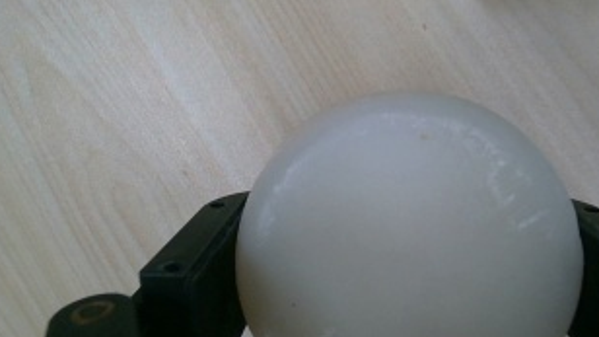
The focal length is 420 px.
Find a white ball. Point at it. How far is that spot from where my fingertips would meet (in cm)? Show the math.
Where the fingertips would meet: at (388, 211), depth: about 11.2 cm
White ball: at (409, 258), depth: about 7.1 cm
Forward = object depth - fingertip depth = 7.1 - 11.2 = -4.1 cm
Right of the fingertips: about 0.0 cm
Down from the fingertips: about 0.5 cm
Distance = sqrt(forward^2 + right^2 + down^2) = sqrt((-4.1)^2 + 0.0^2 + 0.5^2) = 4.1 cm
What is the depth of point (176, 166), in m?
0.144
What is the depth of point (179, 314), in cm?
6.7
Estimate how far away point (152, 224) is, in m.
0.146
